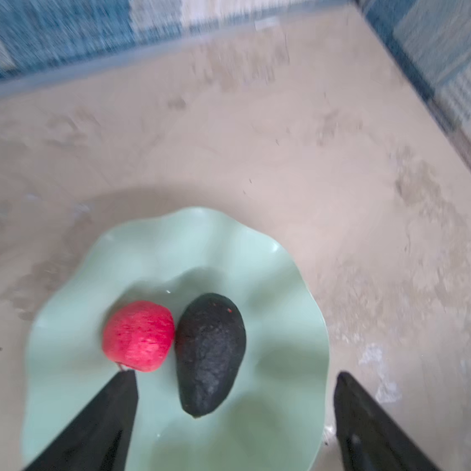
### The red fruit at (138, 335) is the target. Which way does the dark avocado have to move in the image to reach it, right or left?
left

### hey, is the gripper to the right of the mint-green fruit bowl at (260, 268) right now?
no

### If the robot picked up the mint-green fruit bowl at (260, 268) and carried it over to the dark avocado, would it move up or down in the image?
down

